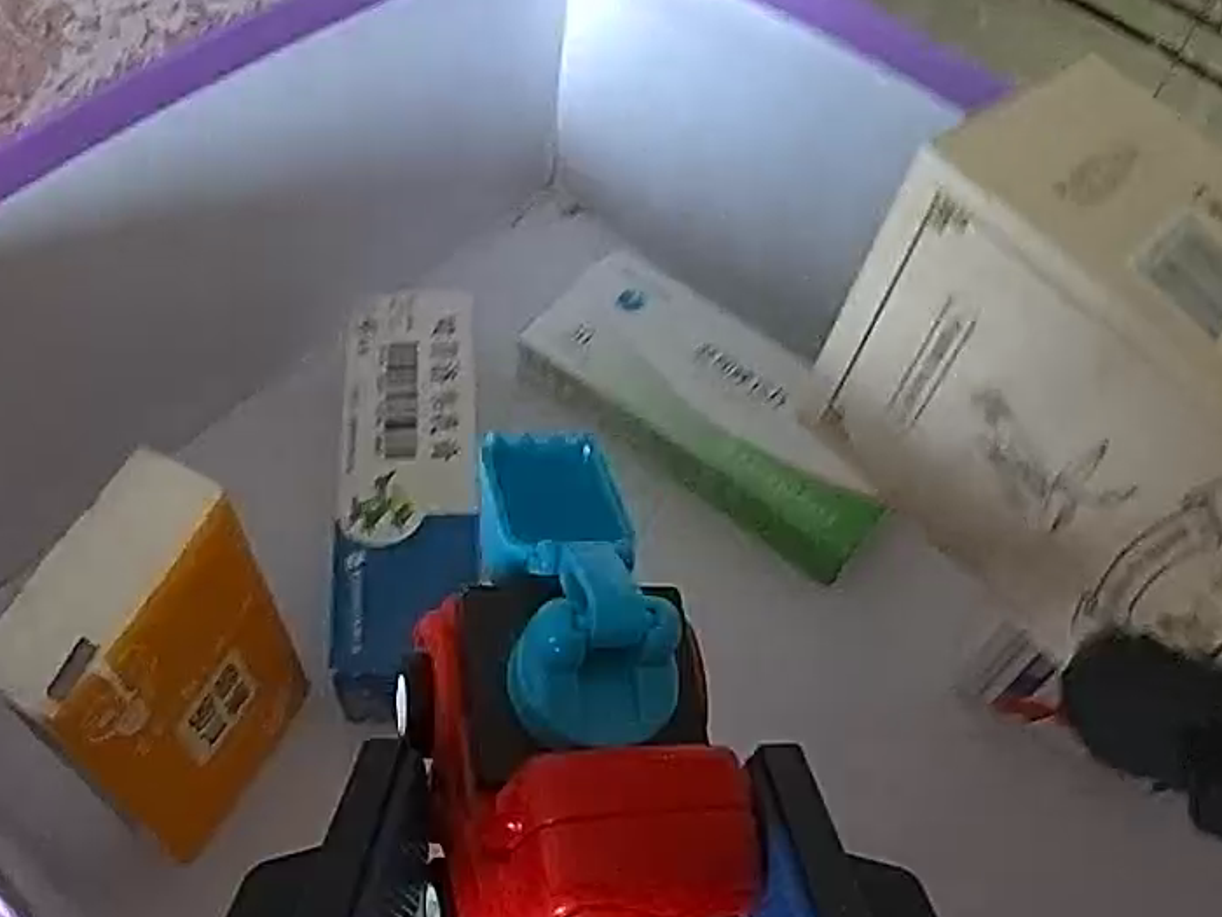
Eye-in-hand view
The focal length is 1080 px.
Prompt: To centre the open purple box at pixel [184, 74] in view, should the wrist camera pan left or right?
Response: left

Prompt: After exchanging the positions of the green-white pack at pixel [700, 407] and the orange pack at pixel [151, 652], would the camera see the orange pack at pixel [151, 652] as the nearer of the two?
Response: no

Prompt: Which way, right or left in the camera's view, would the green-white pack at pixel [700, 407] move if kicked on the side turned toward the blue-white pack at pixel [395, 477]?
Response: right

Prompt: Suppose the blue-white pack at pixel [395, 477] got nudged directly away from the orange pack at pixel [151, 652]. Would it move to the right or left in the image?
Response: right

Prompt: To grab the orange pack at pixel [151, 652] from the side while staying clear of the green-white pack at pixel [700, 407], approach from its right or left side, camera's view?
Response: left

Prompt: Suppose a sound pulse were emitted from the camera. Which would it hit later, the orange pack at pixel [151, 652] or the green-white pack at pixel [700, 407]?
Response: the green-white pack

